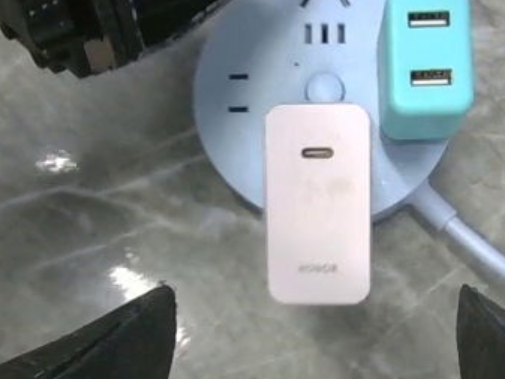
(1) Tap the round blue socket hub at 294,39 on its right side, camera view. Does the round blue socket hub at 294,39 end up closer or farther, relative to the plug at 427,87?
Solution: farther
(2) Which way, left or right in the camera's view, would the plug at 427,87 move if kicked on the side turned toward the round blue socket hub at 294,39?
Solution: right
